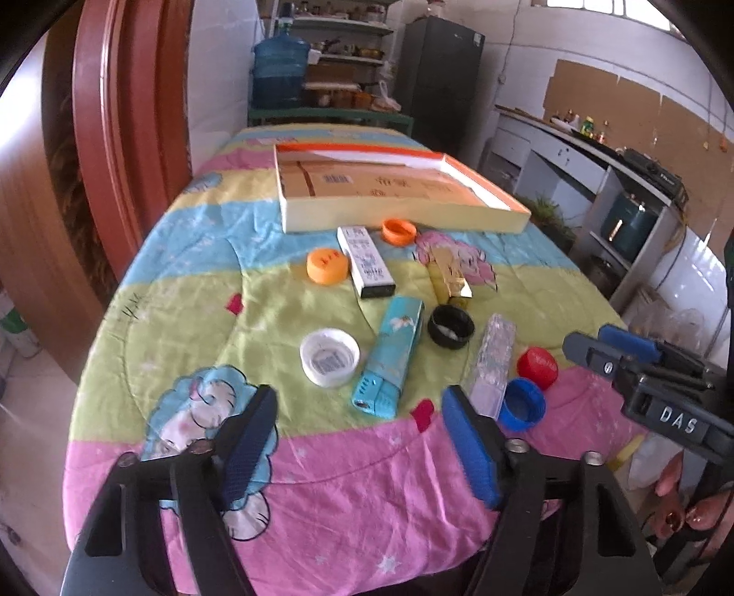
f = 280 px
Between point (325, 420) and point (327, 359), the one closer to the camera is point (325, 420).
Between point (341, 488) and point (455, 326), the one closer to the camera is point (341, 488).
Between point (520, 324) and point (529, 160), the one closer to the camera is point (520, 324).
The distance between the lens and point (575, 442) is 12.6 centimetres.
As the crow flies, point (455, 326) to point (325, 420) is 10.1 centimetres.
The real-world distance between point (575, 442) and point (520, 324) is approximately 10.0 centimetres.
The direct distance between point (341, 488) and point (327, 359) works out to 6.9 centimetres.
